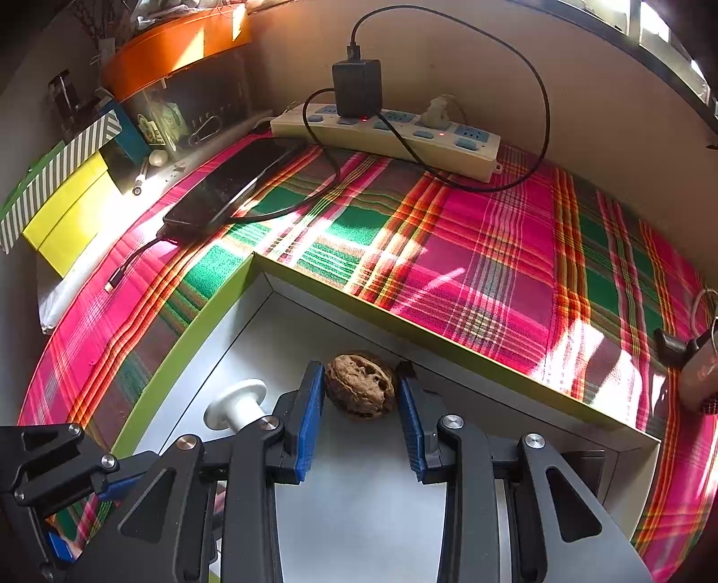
[INFO] point (303,247) z-depth (inches): 7
[INFO] point (498,88) z-depth (inches): 9
[INFO] point (200,344) z-depth (inches): 5
[INFO] point (256,395) z-depth (inches): 5
[INFO] point (470,243) z-depth (inches): 7
